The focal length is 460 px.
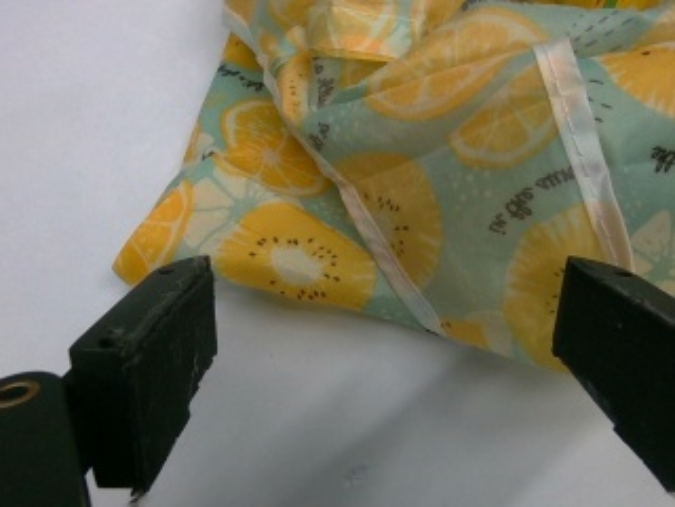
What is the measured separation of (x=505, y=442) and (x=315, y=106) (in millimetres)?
125

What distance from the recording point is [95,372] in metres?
0.07

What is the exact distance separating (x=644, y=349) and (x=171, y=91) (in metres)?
0.21

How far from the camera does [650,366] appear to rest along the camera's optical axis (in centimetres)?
6.8

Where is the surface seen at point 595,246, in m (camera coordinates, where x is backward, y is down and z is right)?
(-0.100, -0.002, 0.057)

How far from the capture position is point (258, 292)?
0.16m

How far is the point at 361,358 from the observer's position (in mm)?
151

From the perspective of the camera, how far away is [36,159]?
0.642ft

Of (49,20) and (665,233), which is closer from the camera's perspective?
(665,233)

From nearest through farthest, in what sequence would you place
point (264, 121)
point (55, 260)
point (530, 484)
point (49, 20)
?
point (530, 484)
point (55, 260)
point (264, 121)
point (49, 20)

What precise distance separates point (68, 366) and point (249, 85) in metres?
0.13

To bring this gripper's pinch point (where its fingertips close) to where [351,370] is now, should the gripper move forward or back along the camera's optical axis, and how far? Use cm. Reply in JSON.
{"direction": "forward", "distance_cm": 3.6}

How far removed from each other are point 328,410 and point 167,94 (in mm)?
159

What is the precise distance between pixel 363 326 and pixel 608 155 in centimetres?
8.8

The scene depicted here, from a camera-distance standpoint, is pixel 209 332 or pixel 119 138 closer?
pixel 209 332

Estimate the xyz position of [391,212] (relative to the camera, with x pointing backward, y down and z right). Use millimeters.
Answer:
(-135, -12, 16)

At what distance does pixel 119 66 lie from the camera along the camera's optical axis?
0.22 meters

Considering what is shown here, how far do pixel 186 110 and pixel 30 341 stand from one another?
0.11 meters

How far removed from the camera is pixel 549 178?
103 millimetres

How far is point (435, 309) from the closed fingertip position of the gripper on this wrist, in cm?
2.6

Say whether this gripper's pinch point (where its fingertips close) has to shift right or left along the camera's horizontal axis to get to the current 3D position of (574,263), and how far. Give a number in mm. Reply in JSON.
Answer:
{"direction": "right", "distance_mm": 35}

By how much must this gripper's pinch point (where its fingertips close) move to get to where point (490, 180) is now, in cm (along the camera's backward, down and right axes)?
(0.2, -2.5, 2.6)

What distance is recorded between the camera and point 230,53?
0.21 m

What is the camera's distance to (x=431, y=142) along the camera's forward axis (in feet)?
0.40

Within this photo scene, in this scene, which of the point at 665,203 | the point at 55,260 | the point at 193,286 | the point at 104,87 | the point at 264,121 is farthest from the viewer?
the point at 104,87

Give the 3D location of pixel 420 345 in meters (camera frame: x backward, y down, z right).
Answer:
(-0.153, 0.031, 0.028)

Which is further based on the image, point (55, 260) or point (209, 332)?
point (55, 260)
